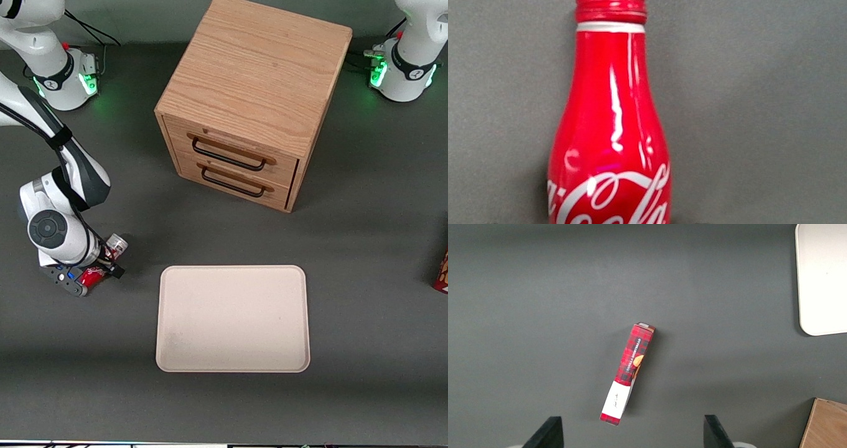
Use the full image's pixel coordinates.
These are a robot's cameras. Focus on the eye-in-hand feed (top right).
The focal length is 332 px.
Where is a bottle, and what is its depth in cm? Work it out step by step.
Location: (612, 159)
Opposite edges: (553, 145), (666, 145)
Span in pixels = 666 − 553 = 113 px
Actual span ≈ 4.3 cm
Depth = focal length × actual span / span in pixels = 332 × 4.3 / 113 = 12.6 cm
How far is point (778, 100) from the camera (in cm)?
16.7
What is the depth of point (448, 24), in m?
0.148
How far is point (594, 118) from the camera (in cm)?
11.8
